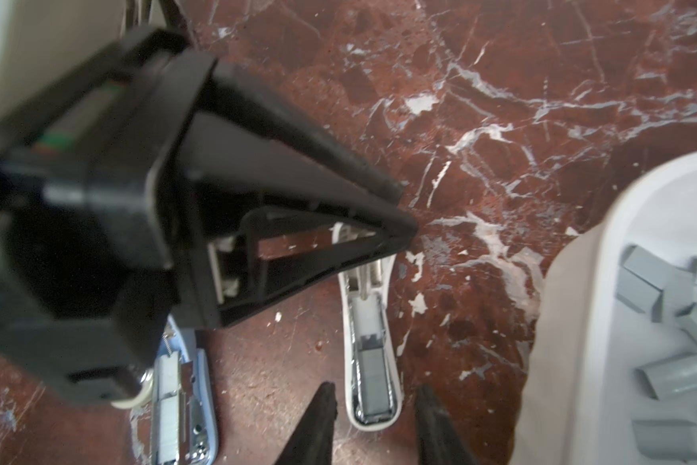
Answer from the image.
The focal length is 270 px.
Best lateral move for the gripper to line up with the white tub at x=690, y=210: right.
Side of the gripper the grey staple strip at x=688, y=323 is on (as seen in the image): right
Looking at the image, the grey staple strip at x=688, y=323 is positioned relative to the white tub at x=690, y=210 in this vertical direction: down.
